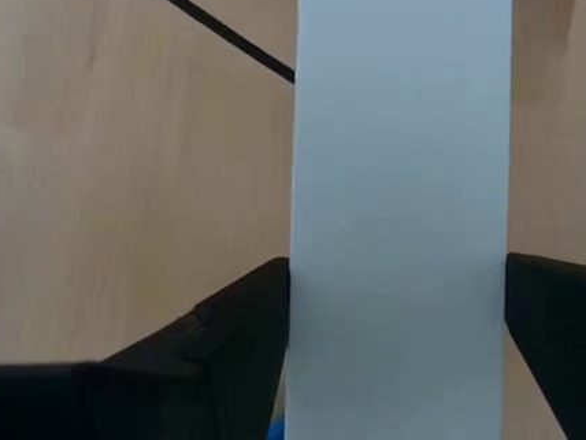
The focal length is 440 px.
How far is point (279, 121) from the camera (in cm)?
15.9
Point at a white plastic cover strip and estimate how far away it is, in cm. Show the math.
Pixel: (400, 206)
Endpoints: (294, 190), (507, 196)
Apparent size = sqrt((507 - 294)^2 + (196 - 190)^2) = 213 px
Actual size: about 5.0 cm
Distance from the camera = focal length * actual size / apparent size = 440 * 5.0 / 213 = 10.3 cm
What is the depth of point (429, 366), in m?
0.102
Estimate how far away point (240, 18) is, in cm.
16.0
